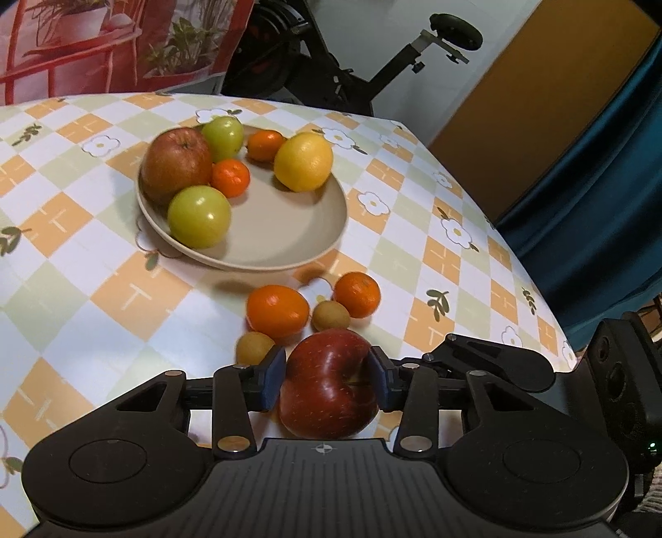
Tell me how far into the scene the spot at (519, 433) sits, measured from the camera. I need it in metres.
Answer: 0.055 m
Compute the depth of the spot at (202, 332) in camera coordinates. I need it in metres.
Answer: 0.195 m
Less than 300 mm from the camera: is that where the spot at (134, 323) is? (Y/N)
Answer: Y
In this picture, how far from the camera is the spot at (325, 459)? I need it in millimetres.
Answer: 56 mm
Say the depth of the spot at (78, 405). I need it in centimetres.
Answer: 13.0 cm
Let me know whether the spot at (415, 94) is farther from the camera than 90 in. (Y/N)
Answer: N
